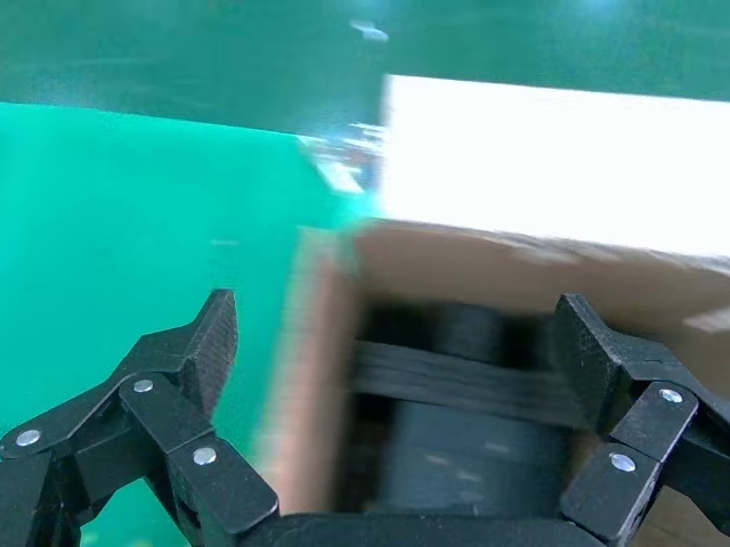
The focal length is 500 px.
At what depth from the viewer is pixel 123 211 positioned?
0.502 meters

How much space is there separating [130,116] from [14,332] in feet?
0.824

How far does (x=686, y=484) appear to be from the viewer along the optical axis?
0.098 meters

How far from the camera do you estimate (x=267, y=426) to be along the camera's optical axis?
456 millimetres

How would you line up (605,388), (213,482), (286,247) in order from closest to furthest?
(213,482) → (605,388) → (286,247)

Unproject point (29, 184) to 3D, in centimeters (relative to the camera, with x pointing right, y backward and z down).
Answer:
(-35.4, -52.2, -9.5)

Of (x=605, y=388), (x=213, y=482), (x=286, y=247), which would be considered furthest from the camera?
(x=286, y=247)

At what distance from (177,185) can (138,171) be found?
0.046m

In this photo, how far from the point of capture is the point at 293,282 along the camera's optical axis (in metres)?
0.471

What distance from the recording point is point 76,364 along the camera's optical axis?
49.0 cm

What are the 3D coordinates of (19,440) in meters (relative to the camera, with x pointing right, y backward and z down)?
(-0.061, -0.087, 0.030)

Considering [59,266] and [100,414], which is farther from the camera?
[59,266]

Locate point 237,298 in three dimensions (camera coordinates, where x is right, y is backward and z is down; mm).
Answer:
(-122, -476, 23)

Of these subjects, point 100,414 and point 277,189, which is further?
point 277,189

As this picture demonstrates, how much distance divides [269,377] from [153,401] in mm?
375

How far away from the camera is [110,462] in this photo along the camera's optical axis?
95 millimetres

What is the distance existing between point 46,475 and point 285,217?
412mm

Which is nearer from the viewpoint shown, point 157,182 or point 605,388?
point 605,388

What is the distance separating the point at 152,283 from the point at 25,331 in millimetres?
145

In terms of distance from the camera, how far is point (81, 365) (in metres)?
0.489

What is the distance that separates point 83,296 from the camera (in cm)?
49.7

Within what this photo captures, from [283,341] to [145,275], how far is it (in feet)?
0.512

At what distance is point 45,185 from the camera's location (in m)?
0.519
